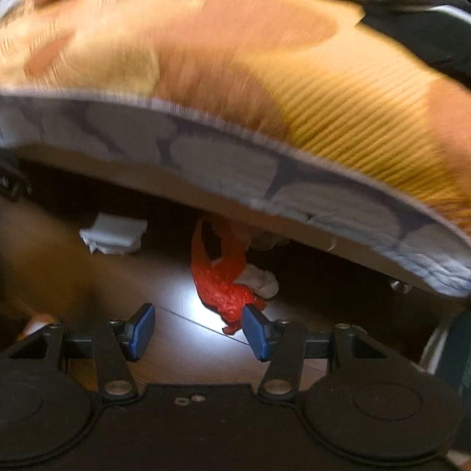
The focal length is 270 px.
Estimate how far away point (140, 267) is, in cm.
53.1
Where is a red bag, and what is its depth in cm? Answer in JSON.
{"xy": [217, 291], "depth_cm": 45.8}
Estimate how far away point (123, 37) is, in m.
0.182
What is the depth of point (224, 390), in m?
0.057
